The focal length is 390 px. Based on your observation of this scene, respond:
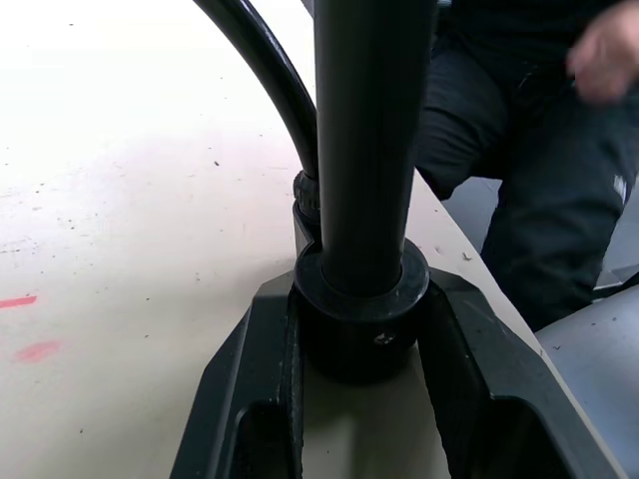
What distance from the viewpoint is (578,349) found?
23.3 cm

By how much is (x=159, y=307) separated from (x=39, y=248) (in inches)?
1.99

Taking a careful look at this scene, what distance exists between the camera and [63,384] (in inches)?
3.63

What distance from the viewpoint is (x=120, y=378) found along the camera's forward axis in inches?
3.69

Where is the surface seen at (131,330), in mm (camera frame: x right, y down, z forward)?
(-50, 25, 103)

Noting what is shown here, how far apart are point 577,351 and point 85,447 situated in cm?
25.6

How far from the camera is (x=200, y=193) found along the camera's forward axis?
5.80 inches

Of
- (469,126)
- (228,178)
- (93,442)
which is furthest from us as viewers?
(469,126)

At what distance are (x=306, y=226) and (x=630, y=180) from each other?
0.596m

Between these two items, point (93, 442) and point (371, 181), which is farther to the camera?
point (93, 442)

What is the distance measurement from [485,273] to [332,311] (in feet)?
0.236

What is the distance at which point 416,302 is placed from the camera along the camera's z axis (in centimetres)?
7.5

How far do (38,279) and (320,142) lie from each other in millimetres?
102

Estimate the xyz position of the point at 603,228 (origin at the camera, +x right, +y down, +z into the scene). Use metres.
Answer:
(0.360, -0.013, 0.487)

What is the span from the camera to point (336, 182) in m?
0.063

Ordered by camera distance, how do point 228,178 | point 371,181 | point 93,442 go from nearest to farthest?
point 371,181 → point 93,442 → point 228,178

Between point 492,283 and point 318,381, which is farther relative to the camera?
point 492,283

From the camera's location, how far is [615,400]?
213mm

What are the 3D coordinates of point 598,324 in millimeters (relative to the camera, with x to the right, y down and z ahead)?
(170, 53, 234)

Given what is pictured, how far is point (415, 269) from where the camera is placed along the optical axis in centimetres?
8.1

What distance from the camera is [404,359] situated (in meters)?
0.095

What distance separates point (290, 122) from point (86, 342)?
0.254ft

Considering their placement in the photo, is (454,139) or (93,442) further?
(454,139)
